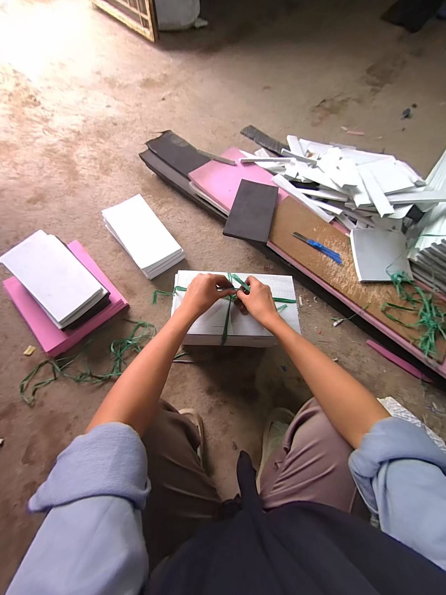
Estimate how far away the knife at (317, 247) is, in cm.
72.5
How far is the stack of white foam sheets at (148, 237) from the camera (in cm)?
75.1
